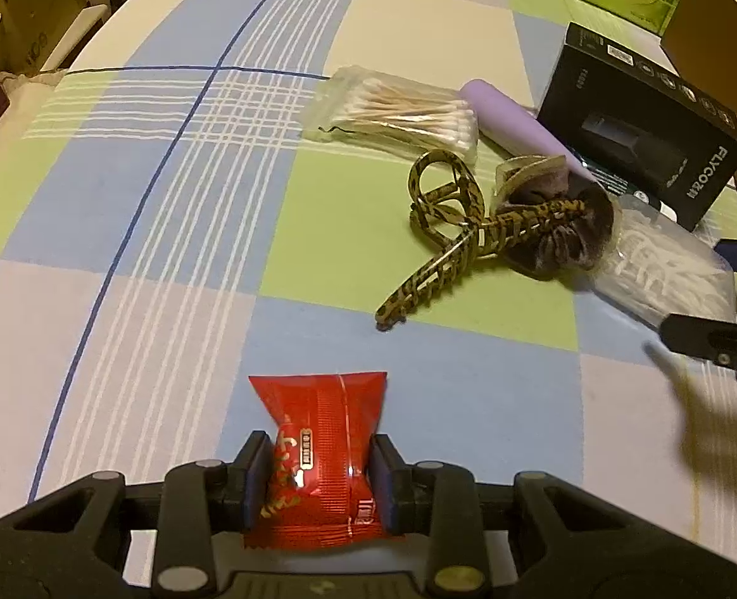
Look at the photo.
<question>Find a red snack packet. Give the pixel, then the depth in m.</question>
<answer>[325, 427], 0.142 m</answer>
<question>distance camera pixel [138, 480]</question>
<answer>0.155 m.</answer>
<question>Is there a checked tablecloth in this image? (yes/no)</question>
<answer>Yes.</answer>
